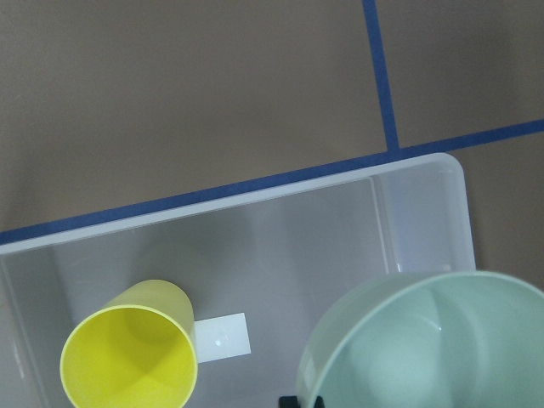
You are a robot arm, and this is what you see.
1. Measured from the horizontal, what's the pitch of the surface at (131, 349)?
Around 75 deg.
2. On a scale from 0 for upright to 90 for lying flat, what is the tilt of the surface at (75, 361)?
Around 15 deg.
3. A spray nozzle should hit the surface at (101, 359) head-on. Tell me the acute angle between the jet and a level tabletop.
Around 12 deg.
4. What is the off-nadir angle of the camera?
Around 8 deg.
